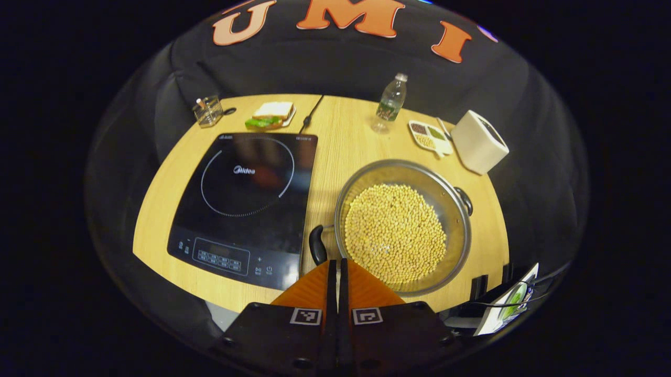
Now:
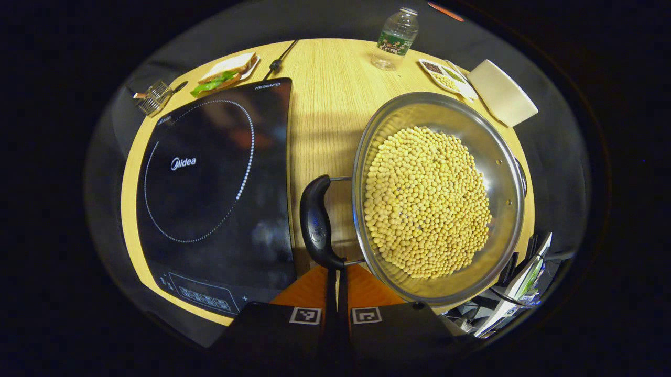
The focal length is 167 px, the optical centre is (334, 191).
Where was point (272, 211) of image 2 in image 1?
[298, 206]
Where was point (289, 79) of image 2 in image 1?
[316, 137]
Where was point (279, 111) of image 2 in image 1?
[308, 161]
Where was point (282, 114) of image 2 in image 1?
[309, 164]
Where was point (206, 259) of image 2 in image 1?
[244, 228]
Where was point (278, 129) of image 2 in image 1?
[308, 167]
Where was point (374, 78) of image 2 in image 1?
[370, 140]
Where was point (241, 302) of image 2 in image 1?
[256, 261]
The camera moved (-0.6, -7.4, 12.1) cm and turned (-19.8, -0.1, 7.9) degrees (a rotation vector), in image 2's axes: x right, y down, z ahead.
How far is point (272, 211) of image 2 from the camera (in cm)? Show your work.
In image 1: (298, 206)
Lens distortion: small
Corrected for the turn = (298, 206) rotated by (19.8, 0.1, -7.9) degrees = (296, 153)
Shift in y = 153 − 211 = -58 px
Pixels from centre = 153 − 191 = -38 px
Depth = (focal length × move down − pixels from centre × move ahead) / shift = (167 × (-7.4) − (-38) × 12.1) / (-58) = (-1235.8 − (-459.8)) / (-58) = -776 / (-58) = 13.4 cm
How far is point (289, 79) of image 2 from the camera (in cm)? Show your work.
In image 1: (316, 137)
Lens distortion: too large to triangulate
Depth ≈ 16.2 cm
